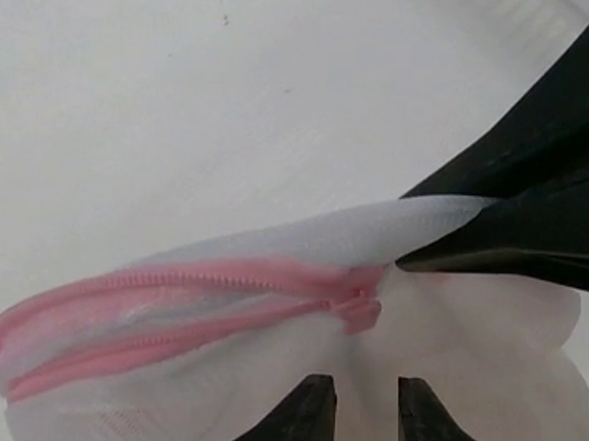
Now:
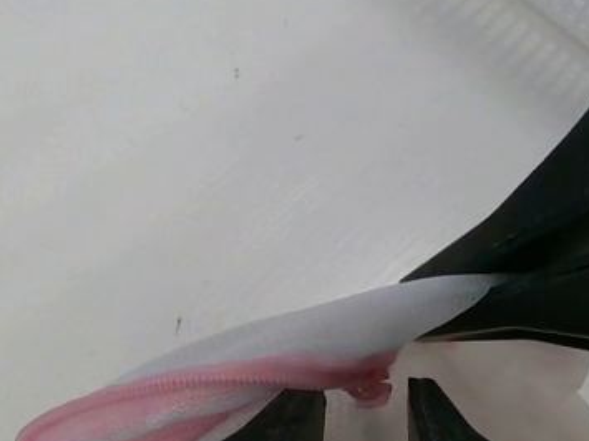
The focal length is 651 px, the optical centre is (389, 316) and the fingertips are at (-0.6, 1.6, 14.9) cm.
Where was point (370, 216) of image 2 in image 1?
[359, 174]
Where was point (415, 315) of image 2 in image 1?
[405, 229]
